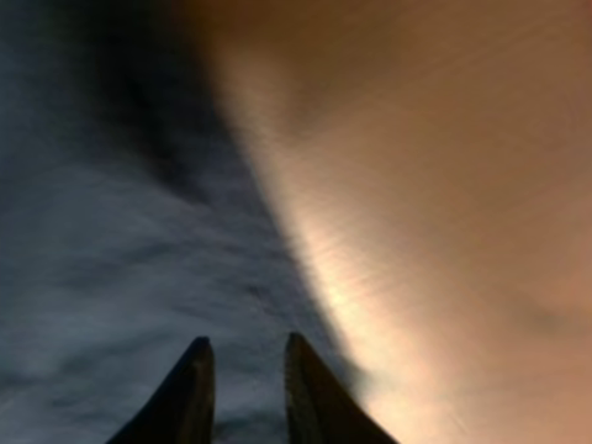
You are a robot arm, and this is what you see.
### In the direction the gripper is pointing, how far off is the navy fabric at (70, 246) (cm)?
5.3 centimeters

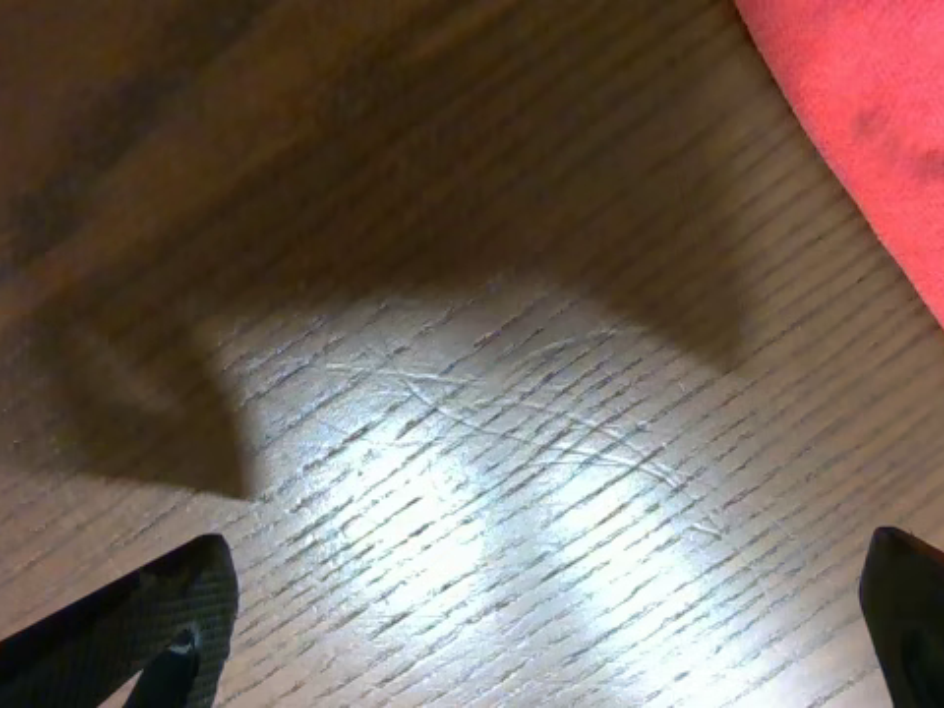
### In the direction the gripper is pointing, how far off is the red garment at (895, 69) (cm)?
3.5 centimeters

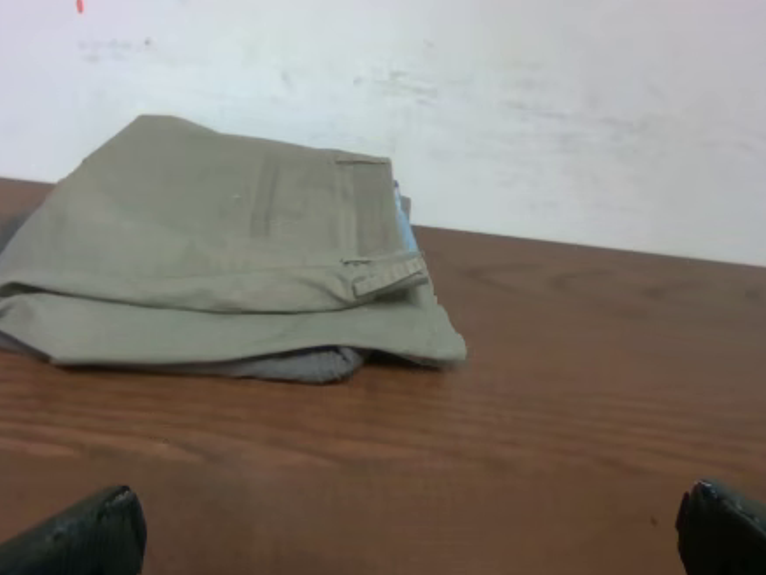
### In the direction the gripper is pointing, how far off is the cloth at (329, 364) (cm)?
23.8 centimeters

